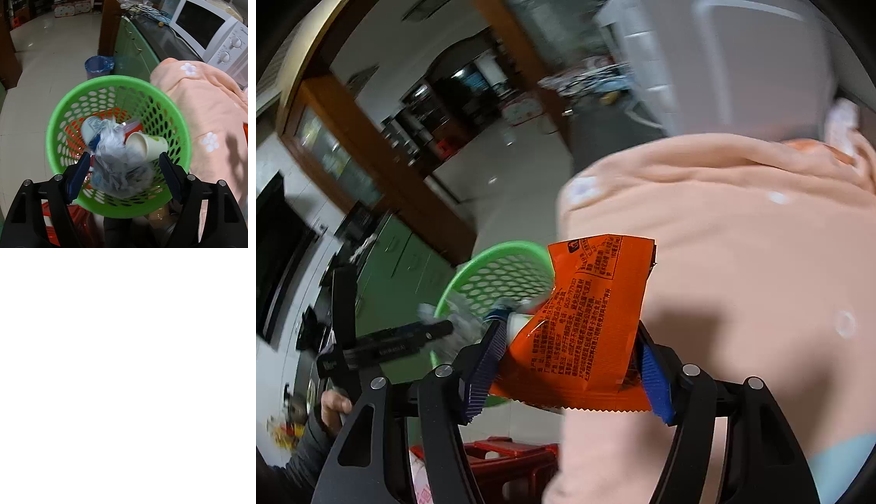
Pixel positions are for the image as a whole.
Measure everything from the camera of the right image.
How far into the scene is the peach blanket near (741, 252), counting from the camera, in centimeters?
approximately 17.5 cm
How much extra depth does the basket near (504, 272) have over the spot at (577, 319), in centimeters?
approximately 33.4 cm
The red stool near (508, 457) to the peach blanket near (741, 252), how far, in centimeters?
approximately 79.7 cm
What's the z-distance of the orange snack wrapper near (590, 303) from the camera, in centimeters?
approximately 10.3 cm
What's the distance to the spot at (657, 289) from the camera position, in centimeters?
approximately 19.7 cm
